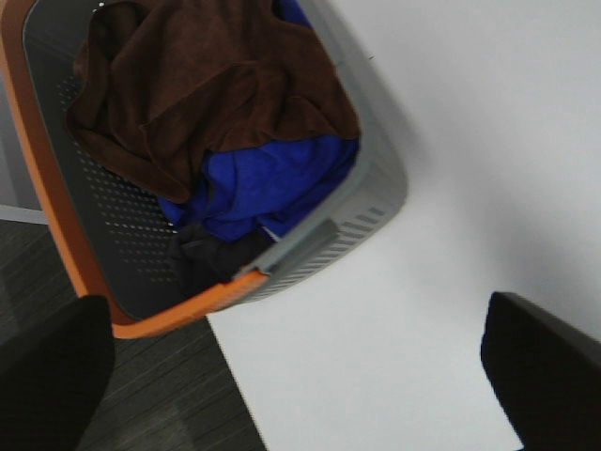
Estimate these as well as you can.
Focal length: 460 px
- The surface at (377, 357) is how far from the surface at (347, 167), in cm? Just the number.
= 18.6
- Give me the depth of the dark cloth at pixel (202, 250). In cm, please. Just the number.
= 45.8
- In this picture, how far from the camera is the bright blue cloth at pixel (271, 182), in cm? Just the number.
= 43.1
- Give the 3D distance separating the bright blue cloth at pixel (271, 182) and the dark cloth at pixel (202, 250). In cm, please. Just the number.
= 10.0
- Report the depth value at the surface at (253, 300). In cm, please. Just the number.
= 47.1
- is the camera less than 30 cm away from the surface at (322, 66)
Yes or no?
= no
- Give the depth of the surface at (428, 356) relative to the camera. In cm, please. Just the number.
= 43.1
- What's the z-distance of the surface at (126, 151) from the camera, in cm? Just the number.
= 47.4
